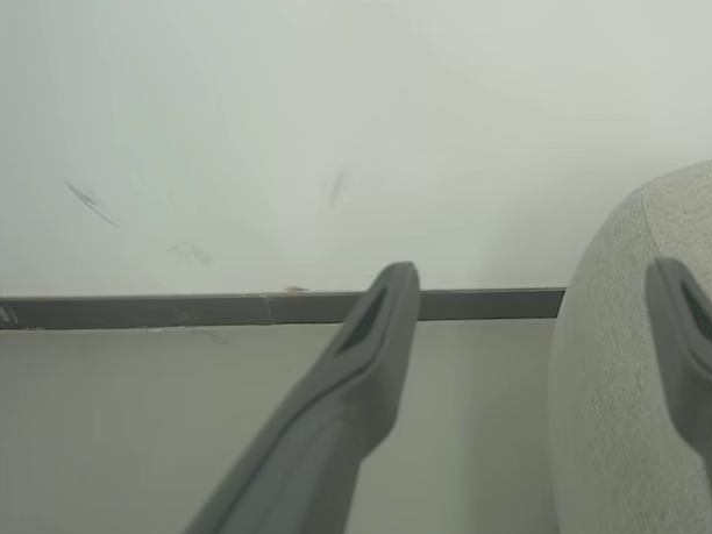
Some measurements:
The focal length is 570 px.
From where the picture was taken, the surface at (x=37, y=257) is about 0.788 m away.
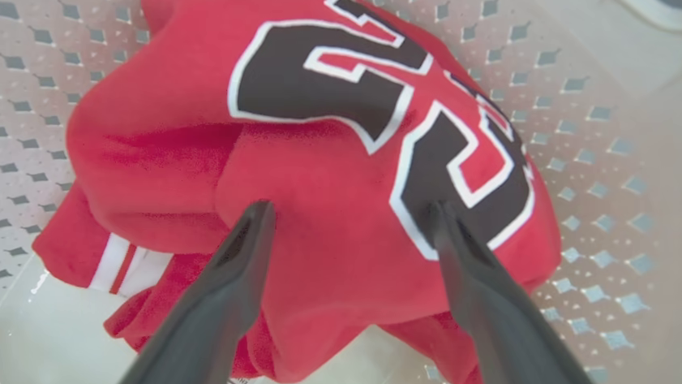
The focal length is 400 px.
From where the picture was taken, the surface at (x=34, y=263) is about 0.235 m away.
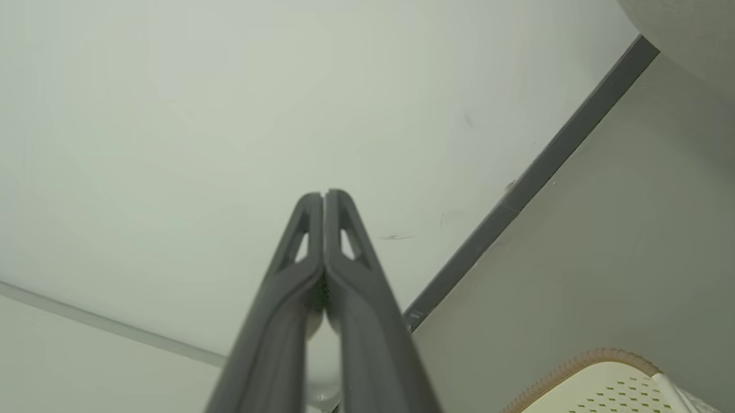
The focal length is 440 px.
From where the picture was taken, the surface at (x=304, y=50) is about 0.683 m away.
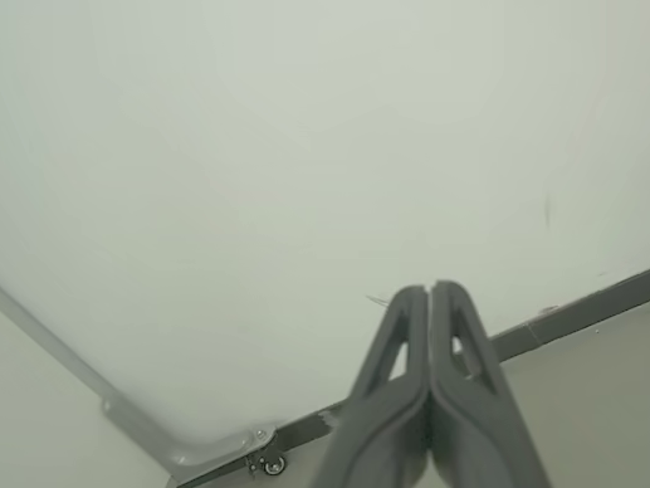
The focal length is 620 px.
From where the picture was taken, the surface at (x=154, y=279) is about 0.957 m away.
